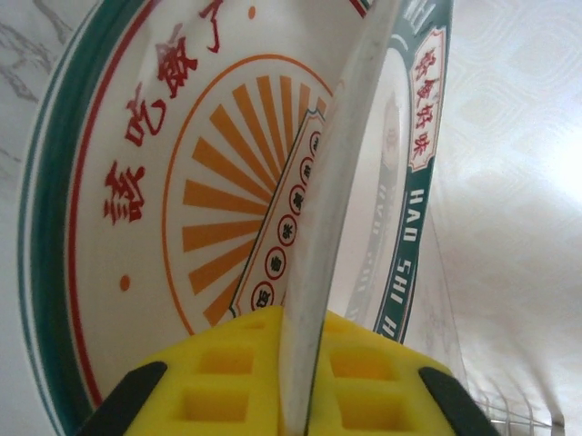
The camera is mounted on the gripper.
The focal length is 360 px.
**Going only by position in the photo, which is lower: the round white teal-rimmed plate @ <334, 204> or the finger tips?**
In the photo, the finger tips appear lower than the round white teal-rimmed plate @ <334, 204>.

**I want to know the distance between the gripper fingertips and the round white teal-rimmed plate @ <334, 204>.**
About 47mm straight-line.

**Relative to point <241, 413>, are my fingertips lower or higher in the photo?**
The fingertips are higher in the photo.

